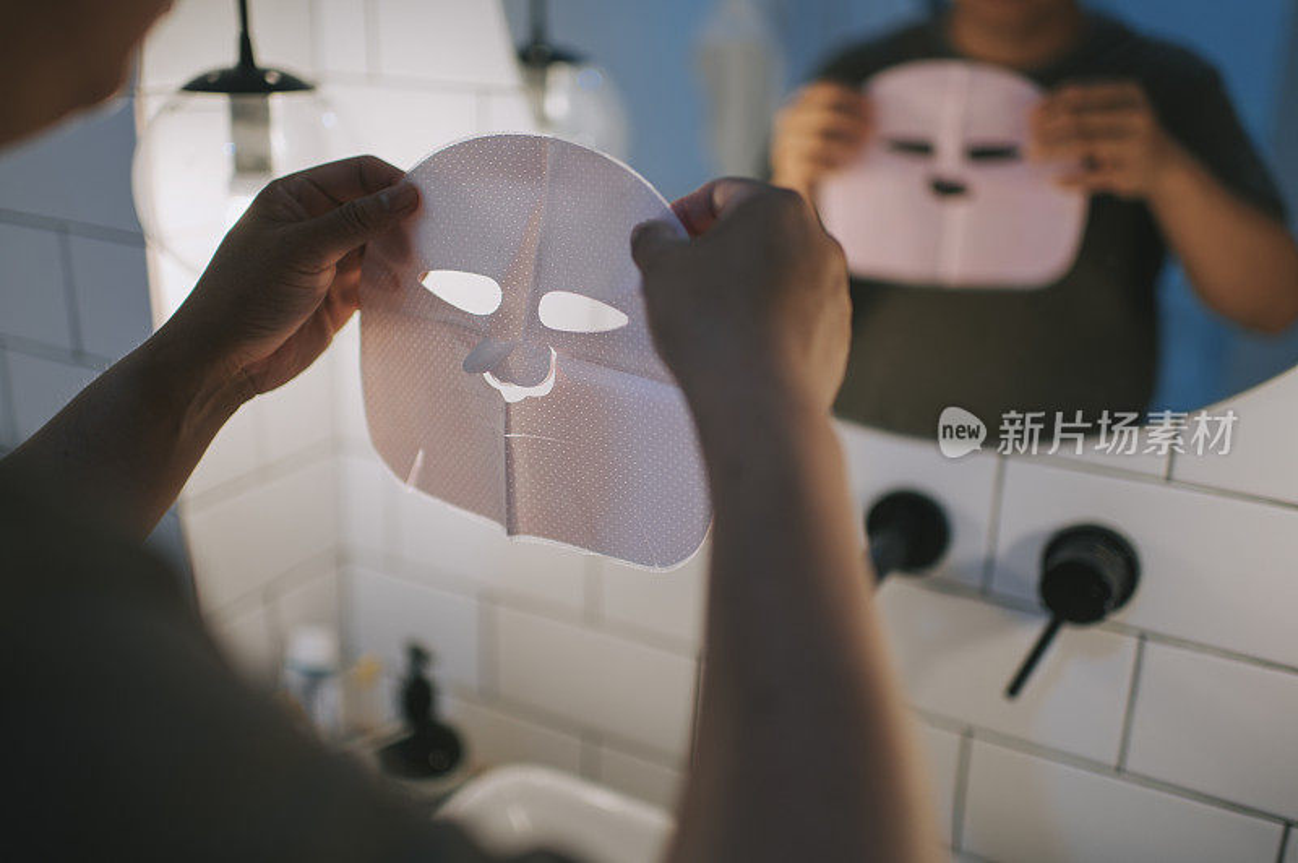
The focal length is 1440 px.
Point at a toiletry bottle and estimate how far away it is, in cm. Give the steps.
Pixel: (422, 735)
Edges: (414, 644), (427, 795)
Size in pixels = sqrt((427 - 414)^2 + (795 - 644)^2) = 152 px
True size ≈ 13.9 cm
Distance from the camera = focal length * true size / size in pixels = 1440 * 13.9 / 152 = 131.7 cm
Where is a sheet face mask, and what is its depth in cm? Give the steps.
Pixel: (529, 352)
Edges: (451, 145), (614, 557)
Size in pixels = sqrt((614 - 451)^2 + (557 - 145)^2) = 443 px
True size ≈ 25.9 cm
Distance from the camera = focal length * true size / size in pixels = 1440 * 25.9 / 443 = 84.2 cm
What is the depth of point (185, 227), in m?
0.905
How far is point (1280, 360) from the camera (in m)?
0.952
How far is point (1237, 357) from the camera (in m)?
0.962
